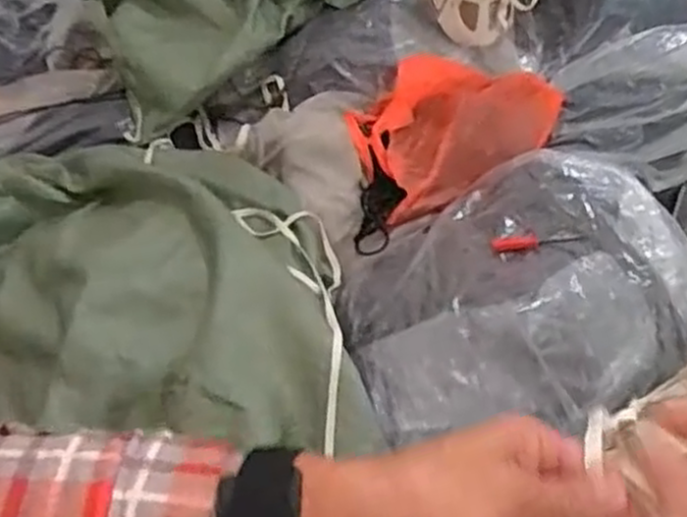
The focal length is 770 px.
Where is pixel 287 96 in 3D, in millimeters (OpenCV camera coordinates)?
(-75, -220, 1033)

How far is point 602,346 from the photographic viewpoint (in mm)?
720

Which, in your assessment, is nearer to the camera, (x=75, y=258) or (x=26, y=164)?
(x=75, y=258)

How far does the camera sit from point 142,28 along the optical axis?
1106mm

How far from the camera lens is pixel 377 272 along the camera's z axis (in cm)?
84.5

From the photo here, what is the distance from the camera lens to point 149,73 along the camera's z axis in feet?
3.493

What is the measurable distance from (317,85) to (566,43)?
0.339m

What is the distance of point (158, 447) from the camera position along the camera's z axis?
372 millimetres

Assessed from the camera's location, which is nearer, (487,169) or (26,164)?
(487,169)

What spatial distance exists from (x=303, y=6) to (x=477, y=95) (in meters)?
0.324

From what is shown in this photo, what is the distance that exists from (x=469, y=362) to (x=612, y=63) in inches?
19.37

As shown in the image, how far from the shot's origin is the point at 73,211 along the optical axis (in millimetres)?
948

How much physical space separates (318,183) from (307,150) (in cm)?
7.7

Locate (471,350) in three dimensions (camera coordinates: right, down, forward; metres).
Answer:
(0.117, 0.081, 0.701)

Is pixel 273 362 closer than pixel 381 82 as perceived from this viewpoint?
Yes

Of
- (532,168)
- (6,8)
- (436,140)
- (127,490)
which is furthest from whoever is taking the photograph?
(6,8)

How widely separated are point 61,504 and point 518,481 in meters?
0.194

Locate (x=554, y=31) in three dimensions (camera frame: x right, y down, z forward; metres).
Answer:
(0.288, -0.309, 0.995)

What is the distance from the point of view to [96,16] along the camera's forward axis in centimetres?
144.6

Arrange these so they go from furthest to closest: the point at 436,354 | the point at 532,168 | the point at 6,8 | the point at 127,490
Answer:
the point at 6,8
the point at 532,168
the point at 436,354
the point at 127,490

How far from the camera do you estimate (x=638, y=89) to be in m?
0.935

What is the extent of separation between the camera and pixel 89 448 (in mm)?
373

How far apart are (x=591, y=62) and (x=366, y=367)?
516 mm
